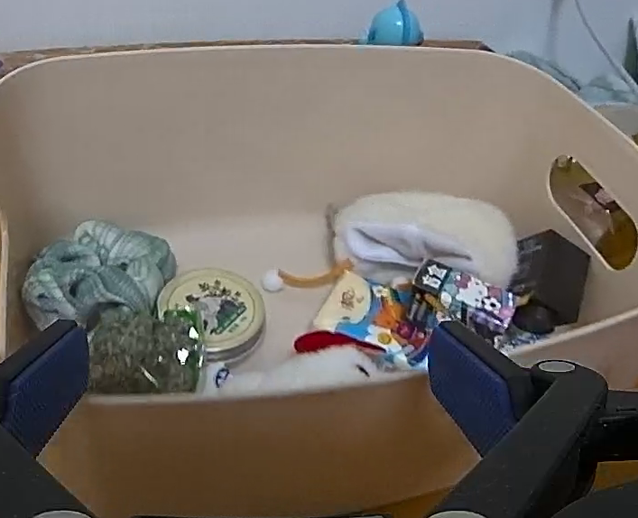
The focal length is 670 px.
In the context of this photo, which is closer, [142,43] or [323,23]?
[142,43]

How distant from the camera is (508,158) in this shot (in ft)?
1.270

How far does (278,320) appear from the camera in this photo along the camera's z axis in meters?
0.345

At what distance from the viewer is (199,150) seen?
34.8 cm

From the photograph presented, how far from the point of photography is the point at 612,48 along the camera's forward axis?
78.4 centimetres

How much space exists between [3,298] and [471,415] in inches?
7.99

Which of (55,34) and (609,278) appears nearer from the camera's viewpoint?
(609,278)

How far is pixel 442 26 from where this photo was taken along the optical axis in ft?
2.230

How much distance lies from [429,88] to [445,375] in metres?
0.268

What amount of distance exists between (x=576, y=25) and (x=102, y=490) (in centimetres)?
75.0

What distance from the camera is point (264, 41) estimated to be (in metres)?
0.620

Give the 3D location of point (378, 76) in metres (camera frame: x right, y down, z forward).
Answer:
(0.033, -0.098, 0.355)

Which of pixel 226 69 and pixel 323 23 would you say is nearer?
pixel 226 69

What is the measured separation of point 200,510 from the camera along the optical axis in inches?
8.76

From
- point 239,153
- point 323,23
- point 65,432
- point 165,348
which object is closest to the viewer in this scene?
point 65,432

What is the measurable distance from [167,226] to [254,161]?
0.200 ft

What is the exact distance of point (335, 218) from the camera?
36.1 centimetres

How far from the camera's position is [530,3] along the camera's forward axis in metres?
0.697

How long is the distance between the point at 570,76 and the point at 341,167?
0.512 meters

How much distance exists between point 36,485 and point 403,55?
0.324 meters

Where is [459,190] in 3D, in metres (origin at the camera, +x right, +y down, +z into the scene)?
(0.087, -0.041, 0.411)

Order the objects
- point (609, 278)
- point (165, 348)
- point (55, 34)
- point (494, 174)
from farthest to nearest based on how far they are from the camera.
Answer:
1. point (55, 34)
2. point (494, 174)
3. point (609, 278)
4. point (165, 348)

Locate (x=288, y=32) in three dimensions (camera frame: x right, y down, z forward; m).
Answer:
(-0.028, -0.217, 0.622)
